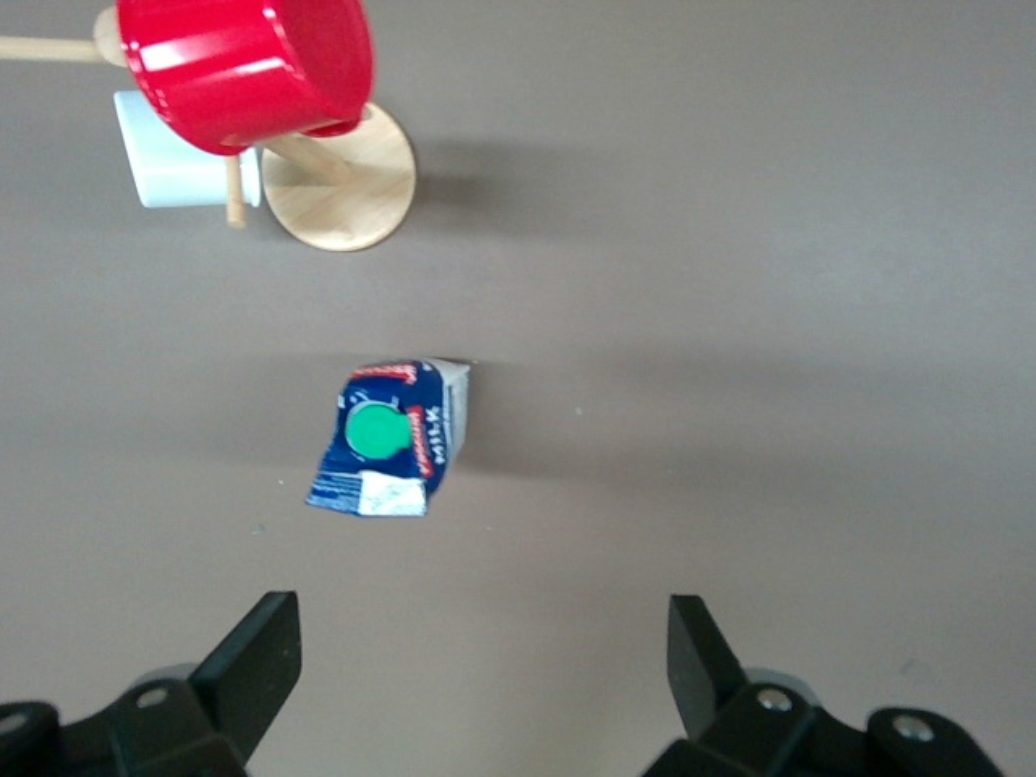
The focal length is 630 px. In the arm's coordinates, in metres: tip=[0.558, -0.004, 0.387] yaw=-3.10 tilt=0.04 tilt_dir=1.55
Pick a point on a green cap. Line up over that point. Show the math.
Green cap: at (376, 428)
Spot straight below the gripper: (513, 410)
Offset right in the picture: about -0.073 m
Offset up in the picture: about 0.020 m (as if seen from straight overhead; perspective puts the point's pixel below the landing spot)
Picture right, in the arm's axes = (cos(yaw), sin(yaw)) = (cos(-3.10), sin(-3.10)) = (-0.999, -0.042)
Picture up, in the arm's axes = (-sin(yaw), cos(yaw)) = (0.042, -0.999)
Move = offset right * picture right + offset up * picture up = -0.073 * (-0.999, -0.042) + 0.020 * (0.042, -0.999) = (0.074, -0.017) m
New position = tip + move = (0.558, -0.004) + (0.074, -0.017) = (0.632, -0.021) m
Distance to move = sqrt(0.074^2 + (-0.017)^2) = 0.076 m
Lined up already (within 0.02 m)? 0.076 >= 0.02, so no
